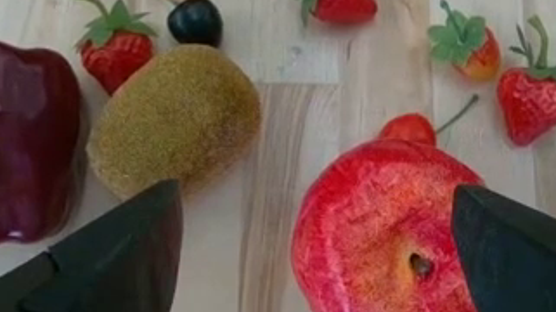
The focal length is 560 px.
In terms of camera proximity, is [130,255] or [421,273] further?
[421,273]

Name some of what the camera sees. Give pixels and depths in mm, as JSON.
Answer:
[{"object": "big red apple", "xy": [388, 248], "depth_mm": 187}]

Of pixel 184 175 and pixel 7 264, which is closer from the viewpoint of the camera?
pixel 184 175

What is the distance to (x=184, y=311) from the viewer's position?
0.828 ft

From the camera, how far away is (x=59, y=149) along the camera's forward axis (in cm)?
22.3

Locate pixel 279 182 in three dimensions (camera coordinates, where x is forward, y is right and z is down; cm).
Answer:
(25.7, 0.1, 1.2)

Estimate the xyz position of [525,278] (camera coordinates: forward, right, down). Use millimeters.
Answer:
(84, 36, 18)

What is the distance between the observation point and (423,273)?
0.618 feet

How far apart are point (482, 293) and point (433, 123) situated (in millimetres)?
167

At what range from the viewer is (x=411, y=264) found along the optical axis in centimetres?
19.0

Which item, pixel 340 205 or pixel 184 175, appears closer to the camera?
pixel 340 205

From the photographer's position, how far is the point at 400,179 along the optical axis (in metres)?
0.19

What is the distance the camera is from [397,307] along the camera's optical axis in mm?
186

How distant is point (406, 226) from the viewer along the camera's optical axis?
0.19m

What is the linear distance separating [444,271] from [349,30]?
0.409ft

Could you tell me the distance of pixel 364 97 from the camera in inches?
10.20

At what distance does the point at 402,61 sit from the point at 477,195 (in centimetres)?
16.9

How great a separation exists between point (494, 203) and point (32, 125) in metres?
0.17
